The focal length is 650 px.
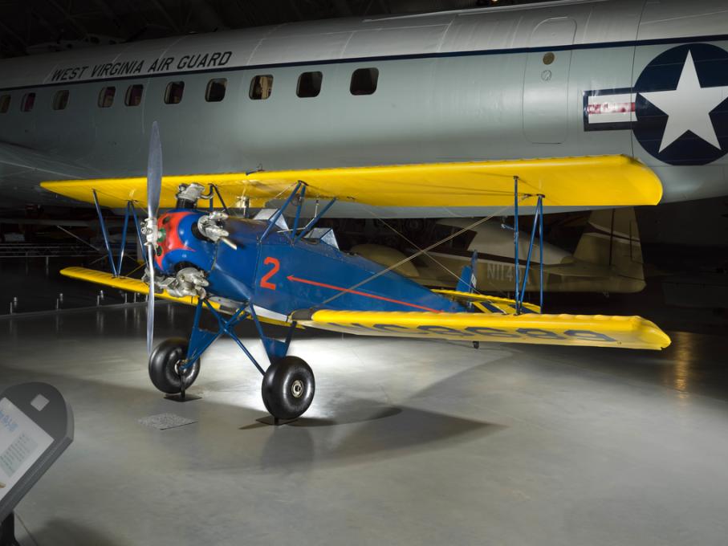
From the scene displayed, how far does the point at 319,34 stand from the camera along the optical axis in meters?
8.41

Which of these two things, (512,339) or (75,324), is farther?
(75,324)

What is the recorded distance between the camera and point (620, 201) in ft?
19.1

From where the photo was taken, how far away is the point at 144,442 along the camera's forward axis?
4567 millimetres

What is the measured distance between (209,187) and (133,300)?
22.5 feet

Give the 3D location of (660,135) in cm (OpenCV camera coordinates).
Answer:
(289, -134, 631)

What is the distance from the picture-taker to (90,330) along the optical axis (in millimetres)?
9065

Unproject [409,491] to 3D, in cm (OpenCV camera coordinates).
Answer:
(27, 127, 377)

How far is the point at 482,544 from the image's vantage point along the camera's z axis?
3.13 m

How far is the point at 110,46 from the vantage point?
34.9ft

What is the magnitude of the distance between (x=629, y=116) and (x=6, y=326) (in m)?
8.38

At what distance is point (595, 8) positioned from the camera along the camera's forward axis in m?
6.75

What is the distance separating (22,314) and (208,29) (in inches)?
494

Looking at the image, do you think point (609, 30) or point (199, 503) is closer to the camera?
point (199, 503)

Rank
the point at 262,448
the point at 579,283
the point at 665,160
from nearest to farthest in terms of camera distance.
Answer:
the point at 262,448
the point at 665,160
the point at 579,283

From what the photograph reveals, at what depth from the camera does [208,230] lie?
16.1ft

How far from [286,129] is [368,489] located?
18.2 feet

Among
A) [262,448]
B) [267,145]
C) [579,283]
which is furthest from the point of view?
[579,283]

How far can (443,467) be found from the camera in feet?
13.8

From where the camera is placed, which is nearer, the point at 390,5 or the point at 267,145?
the point at 267,145

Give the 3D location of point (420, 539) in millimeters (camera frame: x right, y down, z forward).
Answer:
(278, 1301, 3164)

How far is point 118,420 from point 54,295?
812cm

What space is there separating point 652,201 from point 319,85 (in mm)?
4415
